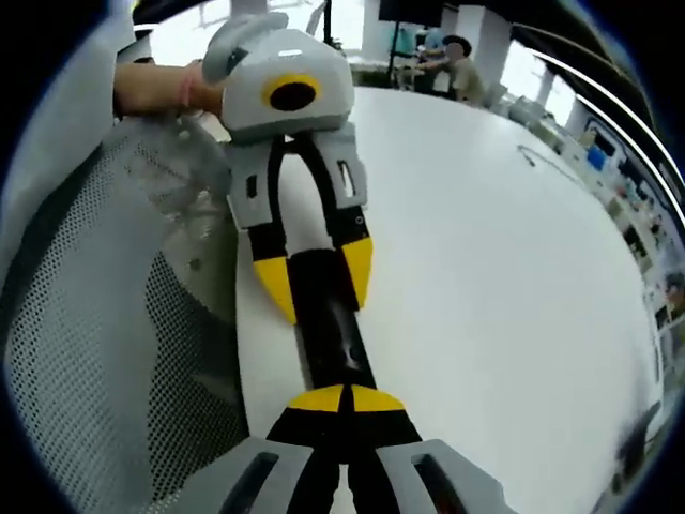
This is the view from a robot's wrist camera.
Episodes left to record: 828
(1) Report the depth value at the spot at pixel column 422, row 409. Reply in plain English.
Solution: It's about 0.129 m away.
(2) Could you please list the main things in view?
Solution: Two grippers with yellow tips, a black object, a white table, a mesh bin or bag, a person's arm, and people in an office background.
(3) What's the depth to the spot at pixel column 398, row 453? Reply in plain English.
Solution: 0.049 m or so.
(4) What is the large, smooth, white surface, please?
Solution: A tabletop
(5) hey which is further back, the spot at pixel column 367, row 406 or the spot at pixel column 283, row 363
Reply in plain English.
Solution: That would be the spot at pixel column 283, row 363.
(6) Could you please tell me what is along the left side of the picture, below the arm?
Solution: A grey mesh container or bag
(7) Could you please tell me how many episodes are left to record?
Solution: 828 episodes
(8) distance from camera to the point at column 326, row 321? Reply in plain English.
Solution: About 0.141 m from the camera.
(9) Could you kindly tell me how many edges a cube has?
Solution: 12 edges
